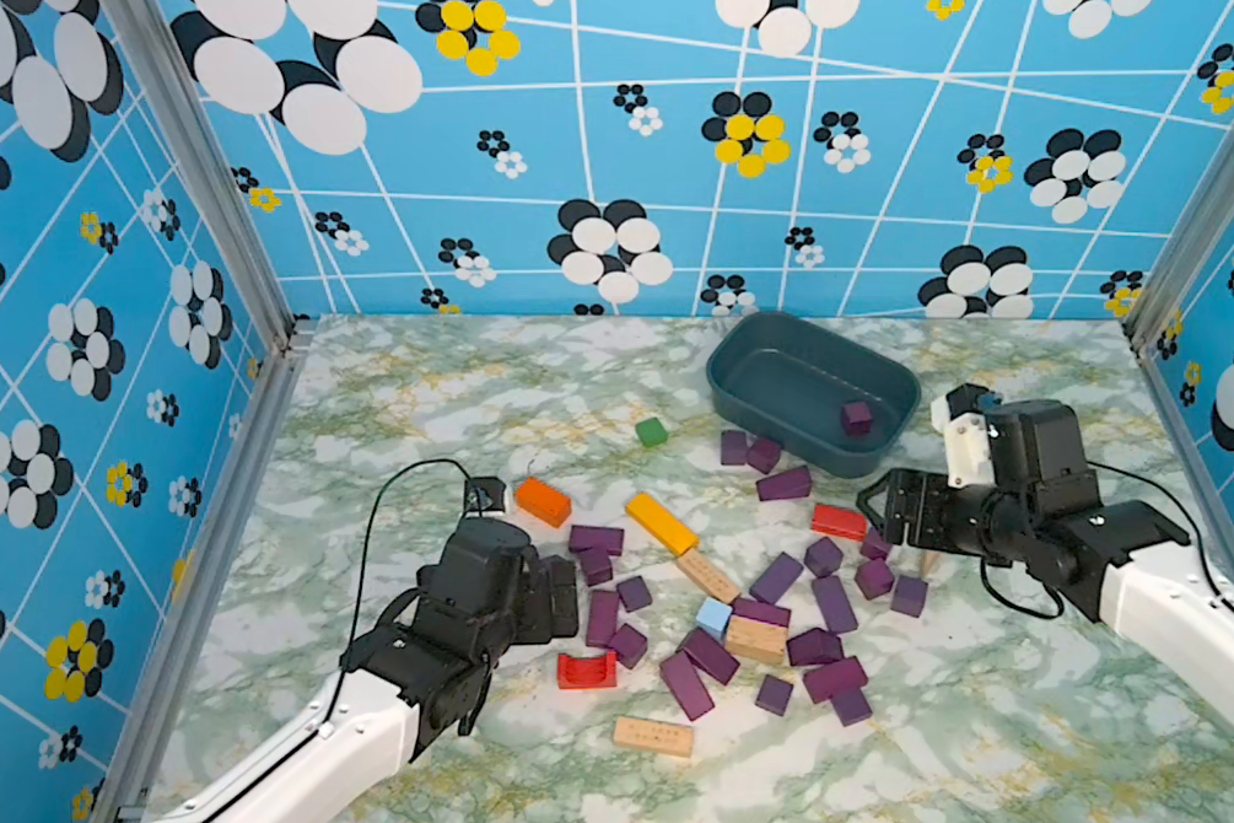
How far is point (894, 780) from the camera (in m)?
0.857
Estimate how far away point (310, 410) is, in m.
1.145
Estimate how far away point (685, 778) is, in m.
0.858
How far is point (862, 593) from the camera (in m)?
0.978
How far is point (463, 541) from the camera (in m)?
0.651
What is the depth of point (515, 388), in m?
1.167
